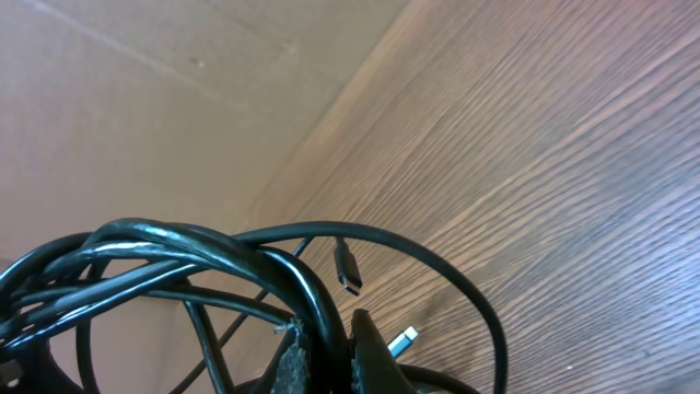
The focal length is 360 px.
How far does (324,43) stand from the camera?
0.575 metres

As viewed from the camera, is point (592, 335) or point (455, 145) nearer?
point (592, 335)

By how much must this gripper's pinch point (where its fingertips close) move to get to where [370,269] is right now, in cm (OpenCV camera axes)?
(2.6, 4.9, 30.7)

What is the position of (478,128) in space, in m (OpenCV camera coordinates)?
(0.126, -0.064, 0.340)

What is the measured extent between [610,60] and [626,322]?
184mm

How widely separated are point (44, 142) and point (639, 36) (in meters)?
0.847

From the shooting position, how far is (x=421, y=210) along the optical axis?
36.5 centimetres

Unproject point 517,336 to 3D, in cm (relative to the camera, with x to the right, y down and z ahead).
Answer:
(12.0, 9.9, 24.7)

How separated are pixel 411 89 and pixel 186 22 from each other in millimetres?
354

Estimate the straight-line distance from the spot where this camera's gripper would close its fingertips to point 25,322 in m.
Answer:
0.087

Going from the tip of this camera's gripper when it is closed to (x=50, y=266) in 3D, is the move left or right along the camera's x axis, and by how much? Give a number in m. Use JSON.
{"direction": "left", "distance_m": 0.082}

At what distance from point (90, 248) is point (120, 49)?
1.905 feet

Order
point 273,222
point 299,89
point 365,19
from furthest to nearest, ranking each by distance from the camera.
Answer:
1. point 273,222
2. point 299,89
3. point 365,19

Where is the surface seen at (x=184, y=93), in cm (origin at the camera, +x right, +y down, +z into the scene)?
(-27.8, -17.4, 60.5)

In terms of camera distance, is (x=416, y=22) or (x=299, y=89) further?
(x=299, y=89)

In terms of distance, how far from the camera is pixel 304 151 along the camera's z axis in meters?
0.671

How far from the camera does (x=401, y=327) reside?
1.098 ft

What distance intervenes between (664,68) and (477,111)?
143 mm

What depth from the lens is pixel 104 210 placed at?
0.768 metres

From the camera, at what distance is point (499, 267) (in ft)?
0.903

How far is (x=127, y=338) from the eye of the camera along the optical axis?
93.6 cm

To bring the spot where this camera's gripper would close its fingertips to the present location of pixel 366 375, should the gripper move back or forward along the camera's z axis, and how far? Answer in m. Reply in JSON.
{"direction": "back", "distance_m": 0.035}

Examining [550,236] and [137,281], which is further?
[550,236]

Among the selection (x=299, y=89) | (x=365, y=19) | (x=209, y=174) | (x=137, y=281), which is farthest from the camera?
(x=209, y=174)

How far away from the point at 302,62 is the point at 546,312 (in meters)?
0.509

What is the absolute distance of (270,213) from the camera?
707mm

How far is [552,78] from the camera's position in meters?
0.292
